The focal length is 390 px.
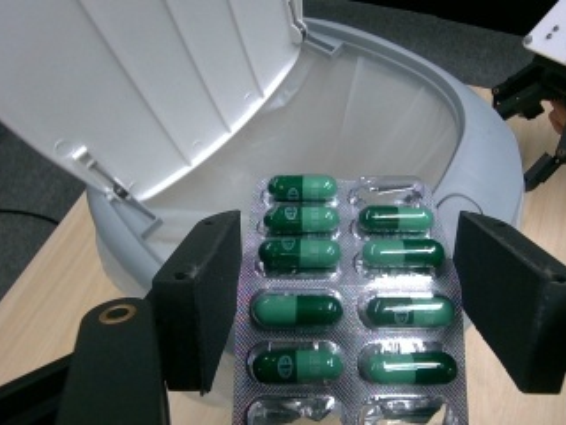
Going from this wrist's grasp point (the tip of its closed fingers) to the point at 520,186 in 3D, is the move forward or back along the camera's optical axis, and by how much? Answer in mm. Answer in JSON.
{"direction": "forward", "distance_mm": 57}

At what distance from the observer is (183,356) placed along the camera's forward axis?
0.235 feet

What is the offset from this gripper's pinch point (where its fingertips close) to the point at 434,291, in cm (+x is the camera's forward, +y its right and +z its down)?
(-2.3, 1.7, 1.1)

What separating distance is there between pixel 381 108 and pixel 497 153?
8.4 cm

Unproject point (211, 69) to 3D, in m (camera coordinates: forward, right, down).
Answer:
(0.211, -0.038, -0.077)

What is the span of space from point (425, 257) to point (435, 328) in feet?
0.06

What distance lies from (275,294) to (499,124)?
16.0cm

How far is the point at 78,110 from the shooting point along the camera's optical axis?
17.0 centimetres

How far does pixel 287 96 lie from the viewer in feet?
0.86

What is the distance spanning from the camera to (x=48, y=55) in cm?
15.2

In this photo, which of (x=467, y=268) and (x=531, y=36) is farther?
(x=531, y=36)

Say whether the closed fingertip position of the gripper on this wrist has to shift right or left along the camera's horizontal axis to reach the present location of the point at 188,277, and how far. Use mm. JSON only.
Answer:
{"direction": "left", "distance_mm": 36}

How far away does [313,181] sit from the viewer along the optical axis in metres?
0.10

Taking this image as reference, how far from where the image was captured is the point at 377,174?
257 millimetres

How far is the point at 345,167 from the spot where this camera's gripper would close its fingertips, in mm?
167

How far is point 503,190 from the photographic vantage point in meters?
0.17

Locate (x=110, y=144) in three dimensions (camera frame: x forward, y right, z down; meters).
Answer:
(0.189, -0.081, -0.032)

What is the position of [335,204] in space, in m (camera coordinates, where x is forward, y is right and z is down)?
(0.102, 0.014, -0.002)

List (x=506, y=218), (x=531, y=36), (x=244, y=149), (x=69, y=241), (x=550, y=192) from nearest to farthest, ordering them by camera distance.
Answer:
1. (x=506, y=218)
2. (x=244, y=149)
3. (x=531, y=36)
4. (x=550, y=192)
5. (x=69, y=241)

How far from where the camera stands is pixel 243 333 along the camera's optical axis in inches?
3.38

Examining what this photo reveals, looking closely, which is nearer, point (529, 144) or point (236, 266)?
point (236, 266)

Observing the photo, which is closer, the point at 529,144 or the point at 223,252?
the point at 223,252

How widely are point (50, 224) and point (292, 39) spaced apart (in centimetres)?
147.4

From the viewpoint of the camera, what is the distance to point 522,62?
52.31 inches

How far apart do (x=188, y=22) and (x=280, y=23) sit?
0.07m

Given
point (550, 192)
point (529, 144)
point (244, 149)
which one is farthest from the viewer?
point (529, 144)

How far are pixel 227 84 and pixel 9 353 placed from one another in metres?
0.41
